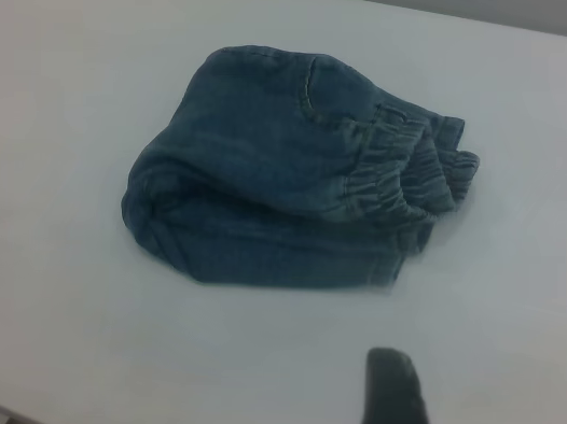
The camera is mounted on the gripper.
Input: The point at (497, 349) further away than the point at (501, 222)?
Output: no
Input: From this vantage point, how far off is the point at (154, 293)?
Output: about 0.513 metres
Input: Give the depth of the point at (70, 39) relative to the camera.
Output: about 0.735 metres
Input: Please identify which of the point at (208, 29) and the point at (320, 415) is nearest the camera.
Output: the point at (320, 415)
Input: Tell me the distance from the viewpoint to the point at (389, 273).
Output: about 0.505 metres
